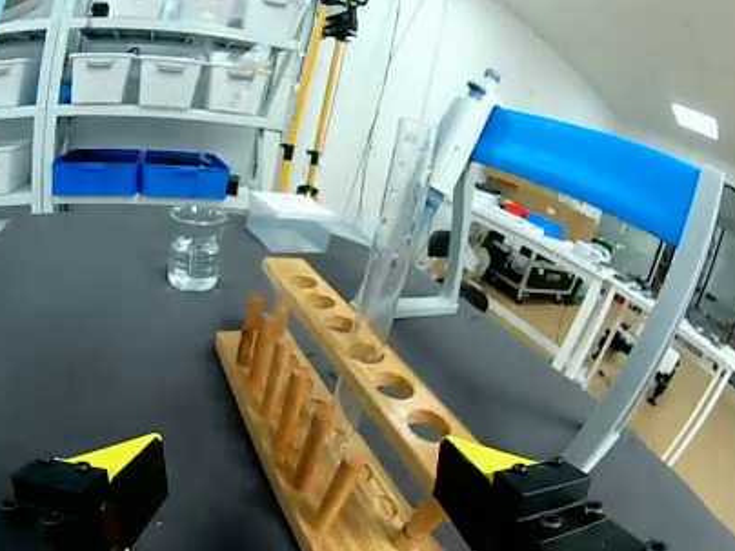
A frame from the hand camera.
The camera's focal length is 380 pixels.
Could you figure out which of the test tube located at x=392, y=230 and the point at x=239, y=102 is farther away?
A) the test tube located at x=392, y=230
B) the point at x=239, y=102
B
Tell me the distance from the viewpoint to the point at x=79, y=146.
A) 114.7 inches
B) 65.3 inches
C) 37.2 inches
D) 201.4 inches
B
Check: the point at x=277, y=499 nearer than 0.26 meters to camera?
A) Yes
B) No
A
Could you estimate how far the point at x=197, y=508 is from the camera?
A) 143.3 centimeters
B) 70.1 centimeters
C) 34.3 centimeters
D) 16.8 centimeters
D
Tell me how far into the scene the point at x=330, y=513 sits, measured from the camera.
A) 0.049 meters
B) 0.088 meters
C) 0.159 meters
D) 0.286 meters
C
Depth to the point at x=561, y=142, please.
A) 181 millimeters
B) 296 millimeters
B
